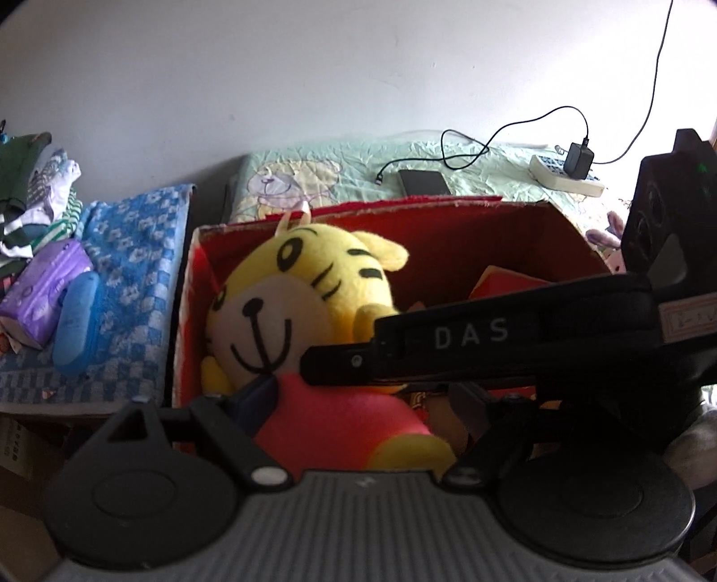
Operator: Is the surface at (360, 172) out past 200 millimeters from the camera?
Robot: Yes
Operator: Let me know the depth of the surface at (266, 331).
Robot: Maybe 15.1 centimeters.
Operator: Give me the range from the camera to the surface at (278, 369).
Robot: It's about 14.6 centimeters away.
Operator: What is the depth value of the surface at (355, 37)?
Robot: The surface at (355, 37) sits about 43.8 centimeters away.
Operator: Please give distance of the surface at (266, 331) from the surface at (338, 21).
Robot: 53.8 centimeters
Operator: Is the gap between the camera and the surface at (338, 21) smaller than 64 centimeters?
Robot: Yes
